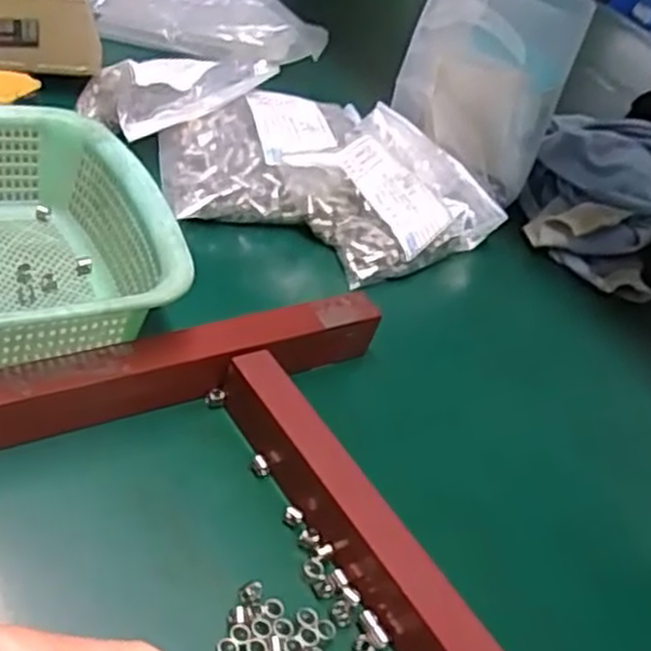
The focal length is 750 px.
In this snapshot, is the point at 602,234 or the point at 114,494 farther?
the point at 602,234

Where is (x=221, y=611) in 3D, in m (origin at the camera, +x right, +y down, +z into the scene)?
(-0.051, 0.139, 0.350)

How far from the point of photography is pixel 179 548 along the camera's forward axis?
37.4cm

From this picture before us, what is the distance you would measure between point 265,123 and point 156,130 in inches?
3.68

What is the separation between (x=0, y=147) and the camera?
0.505 metres

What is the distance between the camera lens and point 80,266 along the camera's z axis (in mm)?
505

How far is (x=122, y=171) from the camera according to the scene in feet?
1.631

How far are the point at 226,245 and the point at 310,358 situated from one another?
0.549ft

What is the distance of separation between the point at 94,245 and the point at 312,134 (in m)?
0.240

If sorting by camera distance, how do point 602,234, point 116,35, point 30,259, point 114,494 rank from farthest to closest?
point 116,35 → point 602,234 → point 30,259 → point 114,494

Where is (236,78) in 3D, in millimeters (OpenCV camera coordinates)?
(-83, -213, 677)

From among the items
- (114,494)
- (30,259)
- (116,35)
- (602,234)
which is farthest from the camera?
(116,35)

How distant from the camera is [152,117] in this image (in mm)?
645

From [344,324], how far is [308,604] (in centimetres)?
19.4

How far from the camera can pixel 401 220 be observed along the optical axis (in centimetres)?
61.8

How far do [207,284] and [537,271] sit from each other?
286 mm

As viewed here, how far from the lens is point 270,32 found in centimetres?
84.1

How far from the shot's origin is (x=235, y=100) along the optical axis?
0.676 meters

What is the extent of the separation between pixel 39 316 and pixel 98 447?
0.090 metres

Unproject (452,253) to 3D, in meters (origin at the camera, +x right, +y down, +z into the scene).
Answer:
(0.100, -0.058, 0.677)

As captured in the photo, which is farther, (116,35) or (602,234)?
(116,35)

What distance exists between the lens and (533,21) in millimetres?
601
